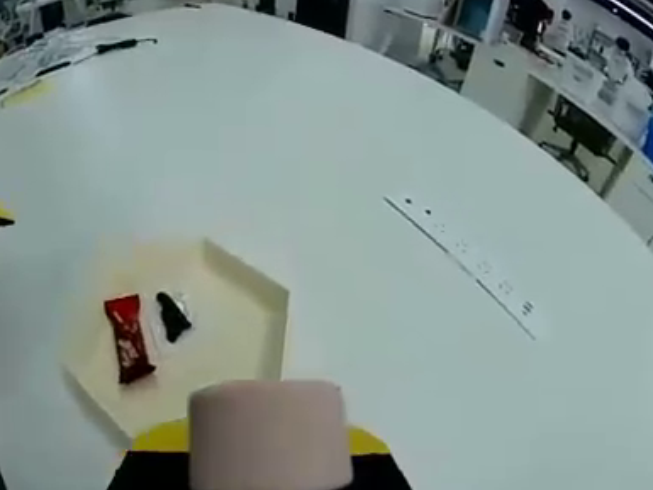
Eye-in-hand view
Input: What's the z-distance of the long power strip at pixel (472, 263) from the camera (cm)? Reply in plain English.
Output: The long power strip at pixel (472, 263) has a depth from the camera of 46.6 cm.
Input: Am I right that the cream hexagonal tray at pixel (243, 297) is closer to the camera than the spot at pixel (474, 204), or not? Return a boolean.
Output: true
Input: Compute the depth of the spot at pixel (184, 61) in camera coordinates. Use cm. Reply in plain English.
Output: From where the picture was taken, the spot at pixel (184, 61) is about 82.3 cm away.
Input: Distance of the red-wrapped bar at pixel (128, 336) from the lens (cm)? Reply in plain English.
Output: The red-wrapped bar at pixel (128, 336) sits 28.7 cm from the camera.
